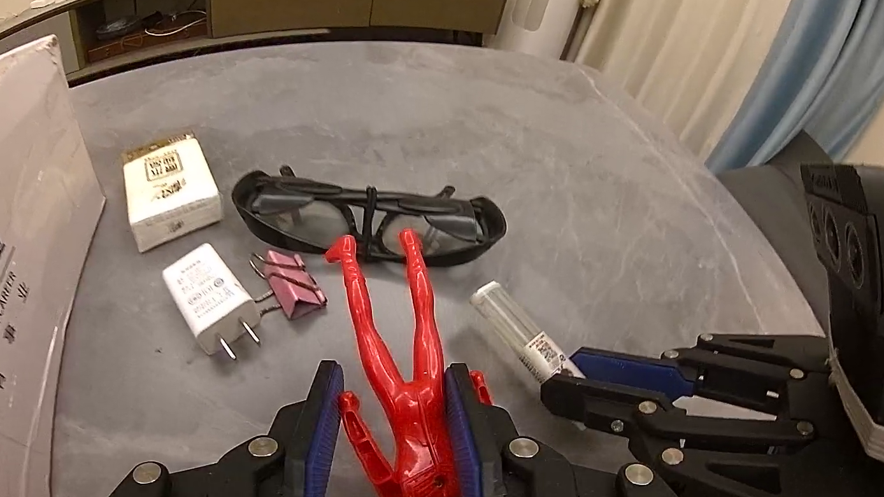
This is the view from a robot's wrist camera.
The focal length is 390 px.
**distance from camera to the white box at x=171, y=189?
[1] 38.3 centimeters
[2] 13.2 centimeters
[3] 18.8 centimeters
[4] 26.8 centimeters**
3

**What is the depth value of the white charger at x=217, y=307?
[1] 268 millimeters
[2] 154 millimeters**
2

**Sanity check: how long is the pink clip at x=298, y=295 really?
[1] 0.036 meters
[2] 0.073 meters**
1

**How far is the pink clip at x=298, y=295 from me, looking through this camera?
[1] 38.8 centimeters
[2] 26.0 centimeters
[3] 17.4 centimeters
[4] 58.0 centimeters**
3

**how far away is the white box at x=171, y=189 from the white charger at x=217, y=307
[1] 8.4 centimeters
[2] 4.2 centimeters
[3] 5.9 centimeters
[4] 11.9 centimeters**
1

